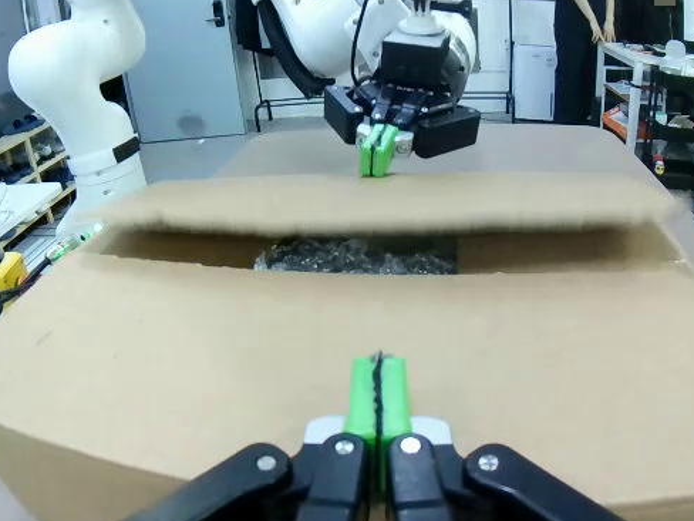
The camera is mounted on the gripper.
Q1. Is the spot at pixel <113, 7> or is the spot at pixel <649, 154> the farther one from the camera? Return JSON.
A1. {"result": "spot at pixel <649, 154>"}

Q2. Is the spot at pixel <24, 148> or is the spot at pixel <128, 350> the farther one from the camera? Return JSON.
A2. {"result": "spot at pixel <24, 148>"}

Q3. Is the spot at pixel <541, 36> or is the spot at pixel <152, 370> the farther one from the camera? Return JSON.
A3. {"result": "spot at pixel <541, 36>"}

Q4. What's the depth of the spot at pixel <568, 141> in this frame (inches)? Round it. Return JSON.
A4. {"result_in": 27}

